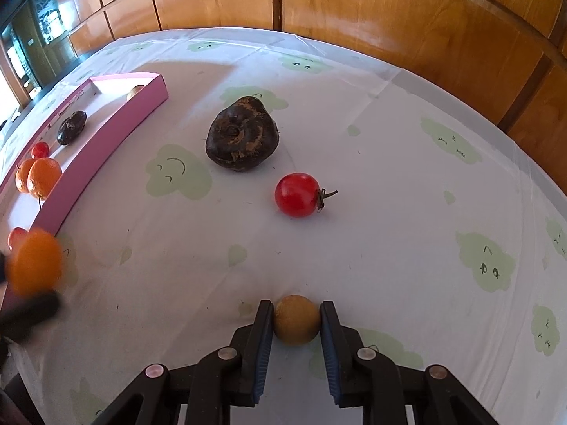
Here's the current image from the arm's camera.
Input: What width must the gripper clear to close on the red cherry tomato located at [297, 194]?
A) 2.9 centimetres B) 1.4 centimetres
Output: A
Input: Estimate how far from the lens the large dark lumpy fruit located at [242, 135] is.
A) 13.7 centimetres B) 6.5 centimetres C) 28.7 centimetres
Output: A
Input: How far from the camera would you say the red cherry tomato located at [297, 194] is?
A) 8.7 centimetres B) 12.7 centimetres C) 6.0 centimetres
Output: B
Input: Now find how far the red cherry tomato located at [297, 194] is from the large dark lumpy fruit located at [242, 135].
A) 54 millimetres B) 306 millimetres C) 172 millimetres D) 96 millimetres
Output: A
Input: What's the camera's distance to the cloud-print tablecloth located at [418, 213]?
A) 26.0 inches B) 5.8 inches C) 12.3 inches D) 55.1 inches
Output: B
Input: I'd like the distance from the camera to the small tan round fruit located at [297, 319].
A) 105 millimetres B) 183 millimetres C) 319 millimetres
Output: A
